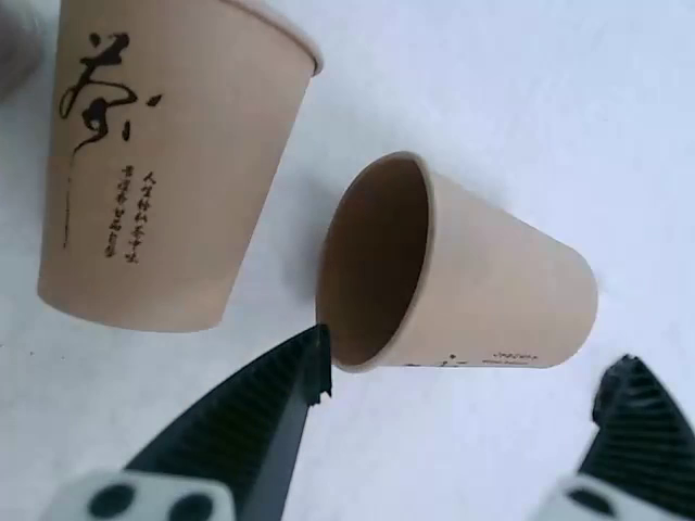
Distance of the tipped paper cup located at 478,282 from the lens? 14.2cm
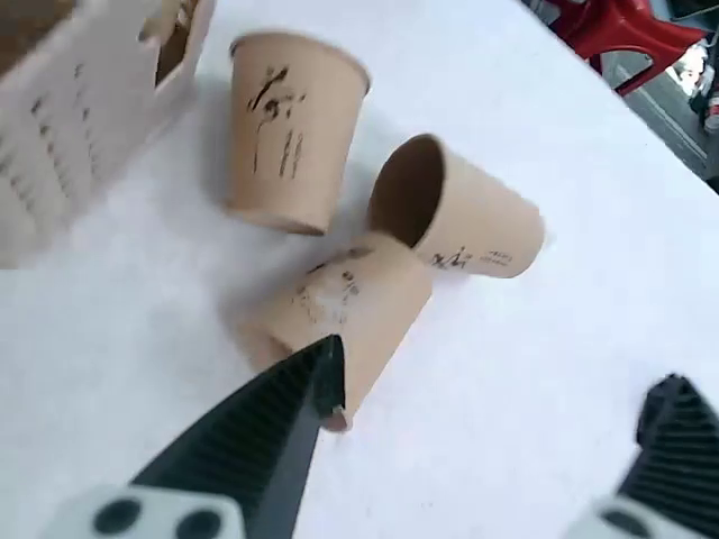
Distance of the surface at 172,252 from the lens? 26.8cm
